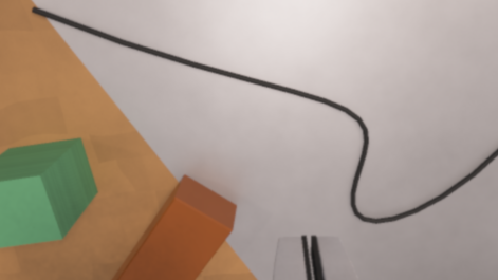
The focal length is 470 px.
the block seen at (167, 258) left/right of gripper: Left
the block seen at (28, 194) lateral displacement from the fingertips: 156 millimeters left
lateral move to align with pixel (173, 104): 77 millimeters left
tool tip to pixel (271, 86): 215 millimeters
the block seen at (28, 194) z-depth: 286 millimeters
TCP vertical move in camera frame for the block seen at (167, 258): Down
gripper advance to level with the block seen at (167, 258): 182 millimeters
